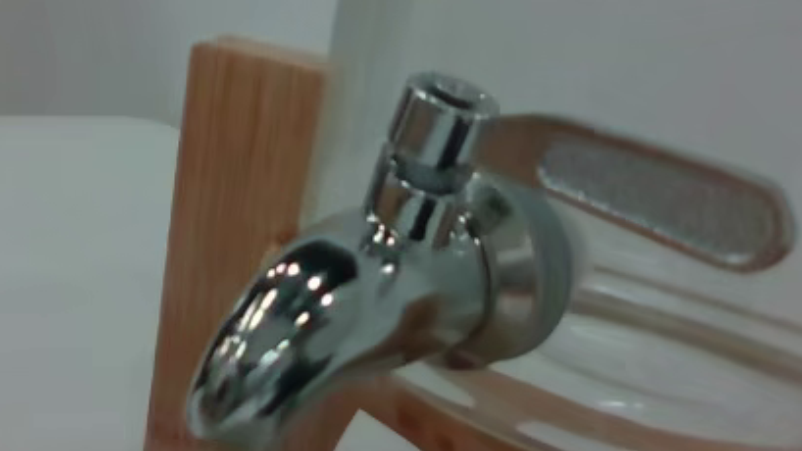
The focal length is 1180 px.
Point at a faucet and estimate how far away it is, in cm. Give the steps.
Location: (451, 271)
Opposite edges: (405, 87), (505, 360)
Size in pixels = sqrt((505 - 405)**2 + (360 - 87)**2) = 291 px
Real size ~ 5.2 cm
Distance = focal length * real size / size in pixels = 1180 * 5.2 / 291 = 21.1 cm
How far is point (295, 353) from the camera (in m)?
0.187
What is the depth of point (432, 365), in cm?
21.8
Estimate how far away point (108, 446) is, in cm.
41.8
